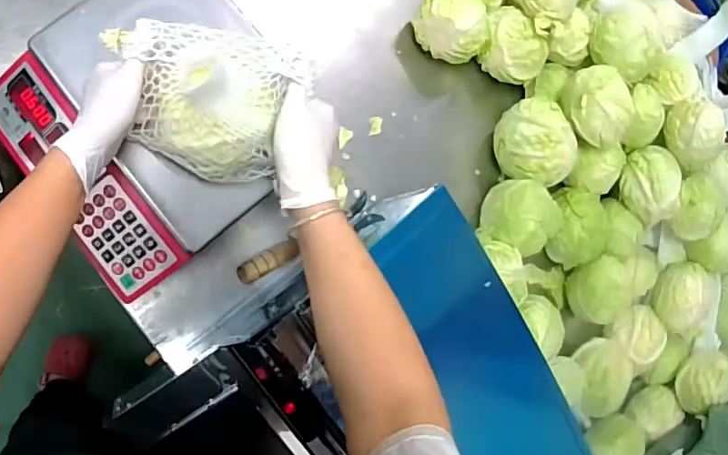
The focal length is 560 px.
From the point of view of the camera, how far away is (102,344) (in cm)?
124.6

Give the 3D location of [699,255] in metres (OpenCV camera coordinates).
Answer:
(0.665, 0.071, 0.951)

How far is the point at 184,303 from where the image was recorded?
2.166 feet

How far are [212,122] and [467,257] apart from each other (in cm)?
33.0

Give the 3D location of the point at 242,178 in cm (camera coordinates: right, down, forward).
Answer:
(-12.2, -4.9, 55.3)

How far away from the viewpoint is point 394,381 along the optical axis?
0.444 meters

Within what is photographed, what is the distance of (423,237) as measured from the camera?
616 millimetres

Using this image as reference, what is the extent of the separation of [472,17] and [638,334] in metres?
0.584

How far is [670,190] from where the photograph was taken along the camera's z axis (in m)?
0.836

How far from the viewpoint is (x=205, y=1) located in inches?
23.36

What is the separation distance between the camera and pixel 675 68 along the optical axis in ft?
2.748

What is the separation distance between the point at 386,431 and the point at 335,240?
168 millimetres

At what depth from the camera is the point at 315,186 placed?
506 mm

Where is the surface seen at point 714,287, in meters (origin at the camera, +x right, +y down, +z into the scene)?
(0.692, 0.130, 0.927)

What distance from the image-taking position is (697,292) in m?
0.856

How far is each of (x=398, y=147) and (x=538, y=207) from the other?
0.735 feet
